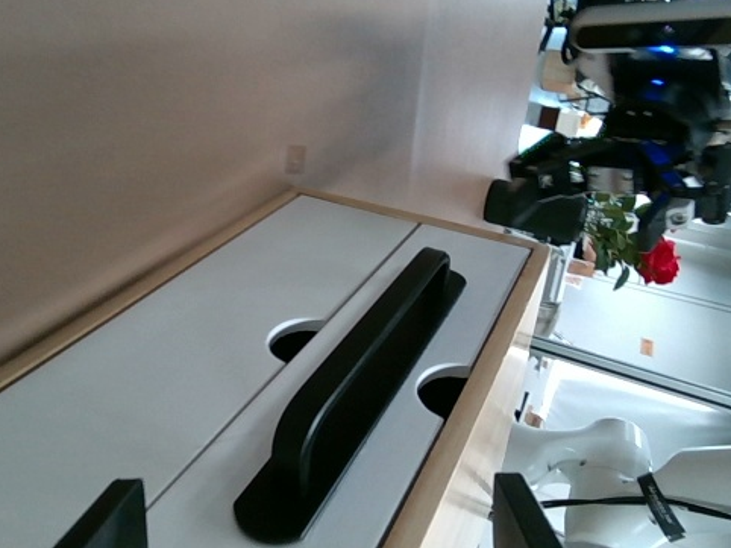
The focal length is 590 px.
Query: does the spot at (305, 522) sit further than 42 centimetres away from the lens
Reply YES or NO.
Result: NO
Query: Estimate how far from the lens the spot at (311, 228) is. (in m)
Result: 0.417 metres
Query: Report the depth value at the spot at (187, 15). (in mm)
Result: 319 millimetres
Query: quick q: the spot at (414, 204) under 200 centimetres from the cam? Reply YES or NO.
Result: YES
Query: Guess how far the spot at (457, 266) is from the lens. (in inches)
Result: 14.9 inches
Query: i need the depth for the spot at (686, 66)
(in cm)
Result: 41.4 centimetres
